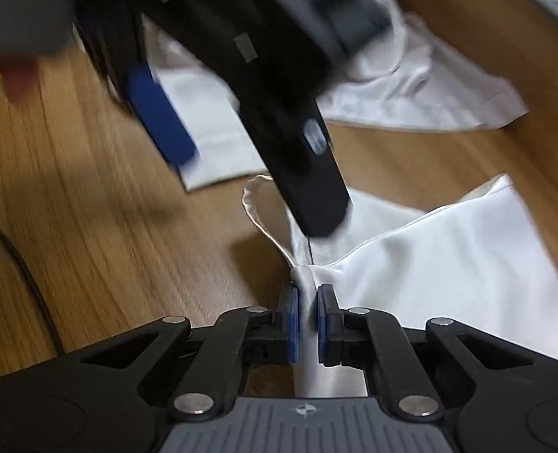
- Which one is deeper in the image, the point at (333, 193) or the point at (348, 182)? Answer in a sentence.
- I'd go with the point at (348, 182).
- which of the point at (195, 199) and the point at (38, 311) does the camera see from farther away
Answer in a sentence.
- I'd go with the point at (195, 199).
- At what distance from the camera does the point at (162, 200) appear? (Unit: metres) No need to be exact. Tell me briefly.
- About 0.23 meters.
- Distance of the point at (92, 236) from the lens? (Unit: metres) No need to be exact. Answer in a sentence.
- I'd estimate 0.21 meters.
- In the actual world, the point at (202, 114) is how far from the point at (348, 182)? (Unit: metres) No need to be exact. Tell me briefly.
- Straight line: 0.11 meters.
